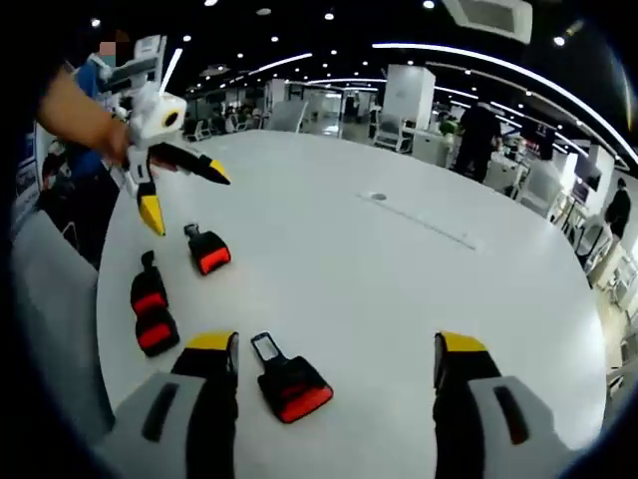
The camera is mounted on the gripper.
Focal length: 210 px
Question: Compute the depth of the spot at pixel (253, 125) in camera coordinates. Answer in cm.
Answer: About 499.1 cm.

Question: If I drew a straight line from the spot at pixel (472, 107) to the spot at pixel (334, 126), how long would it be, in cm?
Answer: About 435.0 cm.

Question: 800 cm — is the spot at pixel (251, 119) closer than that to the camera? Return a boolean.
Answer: True

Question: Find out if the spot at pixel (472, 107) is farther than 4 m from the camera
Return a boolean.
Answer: False

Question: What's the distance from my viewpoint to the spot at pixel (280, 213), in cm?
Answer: About 39.5 cm.

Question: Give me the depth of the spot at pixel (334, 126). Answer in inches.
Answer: About 210.9 in.

